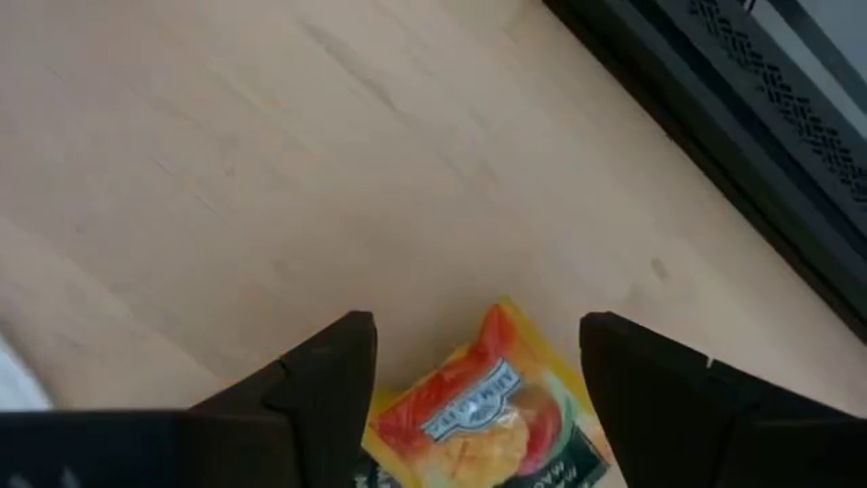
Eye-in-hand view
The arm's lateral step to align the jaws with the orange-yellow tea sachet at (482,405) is 3 millimeters right.
